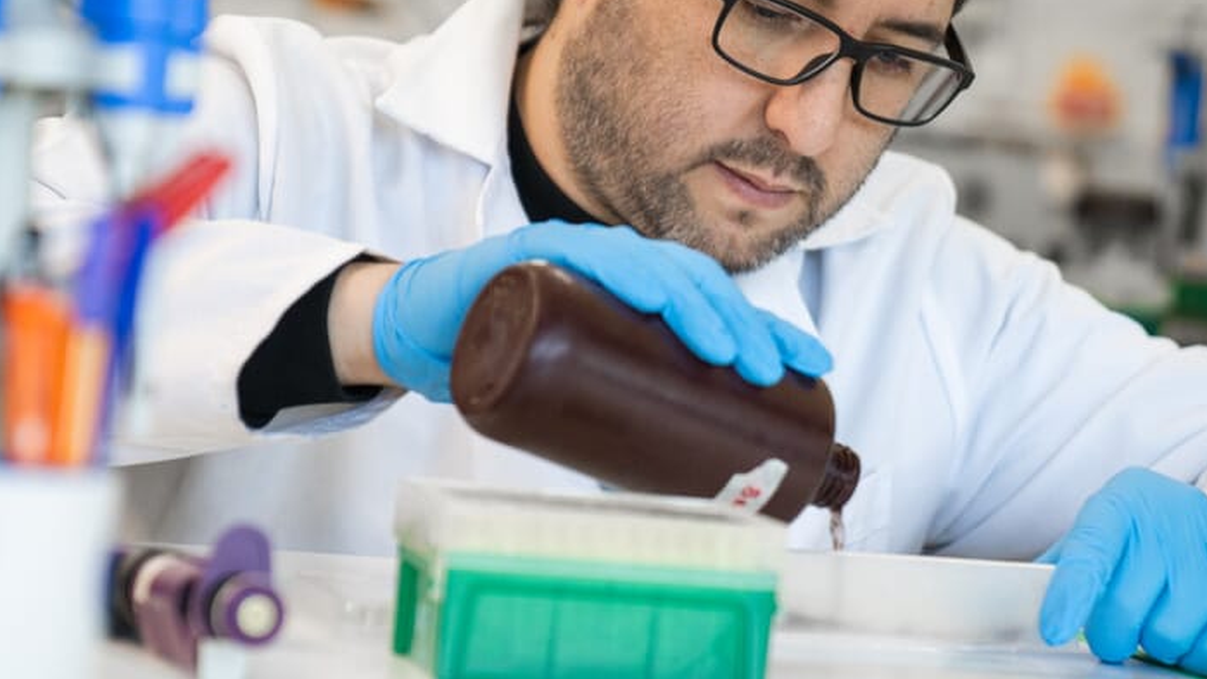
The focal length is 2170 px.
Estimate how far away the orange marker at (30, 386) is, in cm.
67.5
